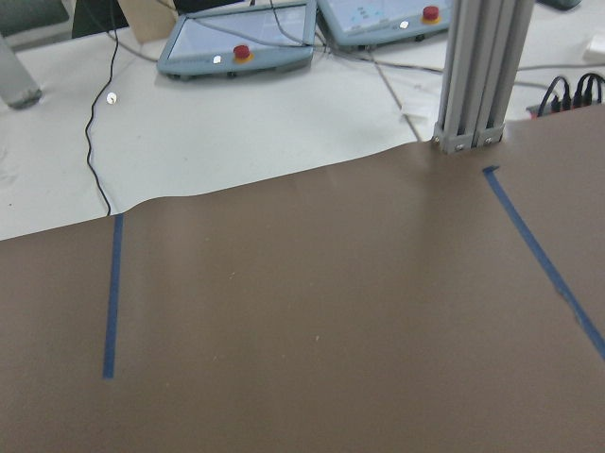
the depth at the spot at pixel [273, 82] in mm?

I'd estimate 738 mm.

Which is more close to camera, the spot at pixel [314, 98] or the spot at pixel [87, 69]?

The spot at pixel [314, 98] is nearer the lens.

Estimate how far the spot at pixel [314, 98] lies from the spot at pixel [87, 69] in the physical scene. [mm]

~462 mm

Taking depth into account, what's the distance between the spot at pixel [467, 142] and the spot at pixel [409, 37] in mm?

My estimate is 357 mm.

